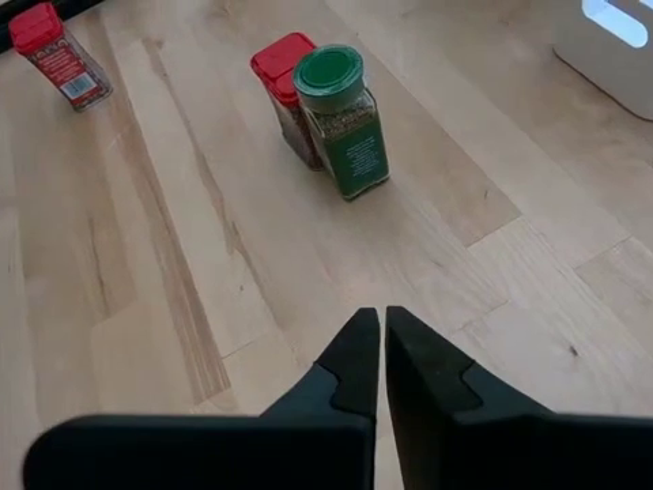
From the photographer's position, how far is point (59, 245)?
398 mm

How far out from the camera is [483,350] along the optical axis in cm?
27.1

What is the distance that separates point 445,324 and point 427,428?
228 millimetres

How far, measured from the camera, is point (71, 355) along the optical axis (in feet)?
1.114

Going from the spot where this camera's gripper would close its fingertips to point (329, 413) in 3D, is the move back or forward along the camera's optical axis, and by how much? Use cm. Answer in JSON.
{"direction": "back", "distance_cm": 5.1}

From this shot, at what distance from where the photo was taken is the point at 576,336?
0.263m

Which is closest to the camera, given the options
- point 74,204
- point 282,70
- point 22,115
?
point 282,70

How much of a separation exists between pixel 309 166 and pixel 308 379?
31.3 cm

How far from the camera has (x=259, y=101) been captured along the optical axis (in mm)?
427

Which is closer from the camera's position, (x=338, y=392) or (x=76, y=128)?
(x=338, y=392)

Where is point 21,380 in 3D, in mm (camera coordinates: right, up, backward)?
(-234, -104, -340)

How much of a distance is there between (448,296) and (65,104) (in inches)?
18.45

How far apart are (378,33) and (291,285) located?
0.275m

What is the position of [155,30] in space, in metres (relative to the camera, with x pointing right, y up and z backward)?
(-0.204, 0.257, -0.530)

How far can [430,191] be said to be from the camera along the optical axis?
0.335m

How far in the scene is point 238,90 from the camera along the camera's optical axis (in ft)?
1.453

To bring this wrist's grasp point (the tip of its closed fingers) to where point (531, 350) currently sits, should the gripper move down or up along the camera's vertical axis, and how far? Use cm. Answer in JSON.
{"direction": "down", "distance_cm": 4.5}

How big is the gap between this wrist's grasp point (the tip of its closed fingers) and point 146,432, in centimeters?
7.8

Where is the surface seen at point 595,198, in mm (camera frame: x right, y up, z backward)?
(188, 33, -302)

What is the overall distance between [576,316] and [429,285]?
0.092 m

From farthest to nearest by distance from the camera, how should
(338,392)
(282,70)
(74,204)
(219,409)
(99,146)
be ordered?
(99,146) > (74,204) > (282,70) > (219,409) > (338,392)

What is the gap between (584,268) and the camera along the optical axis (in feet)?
0.920

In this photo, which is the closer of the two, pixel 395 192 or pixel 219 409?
pixel 219 409

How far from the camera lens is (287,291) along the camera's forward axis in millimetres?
323

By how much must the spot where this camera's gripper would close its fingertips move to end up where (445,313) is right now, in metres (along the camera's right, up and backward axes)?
(0.065, -0.026, -0.179)

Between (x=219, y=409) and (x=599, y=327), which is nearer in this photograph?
(x=599, y=327)

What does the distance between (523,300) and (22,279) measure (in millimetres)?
408
